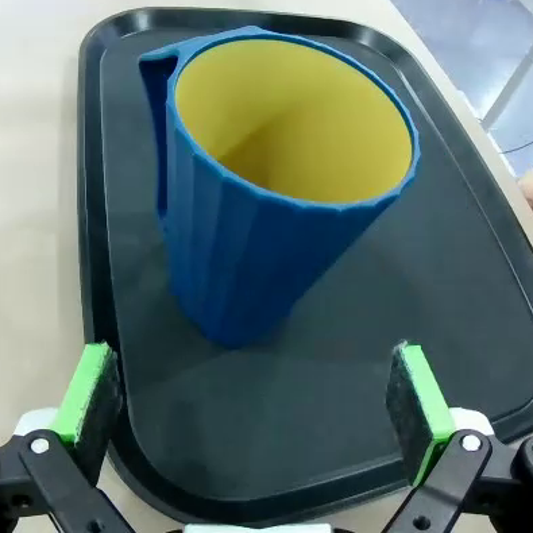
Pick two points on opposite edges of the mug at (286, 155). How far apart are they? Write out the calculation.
Physical span ≈ 9.5 cm
Endpoints: (269, 31), (305, 291)
Apparent span = √((305 − 269)² + (291 − 31)²) = 262 px
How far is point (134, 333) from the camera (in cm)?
21.3
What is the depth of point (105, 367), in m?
0.123
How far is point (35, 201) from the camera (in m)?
0.245
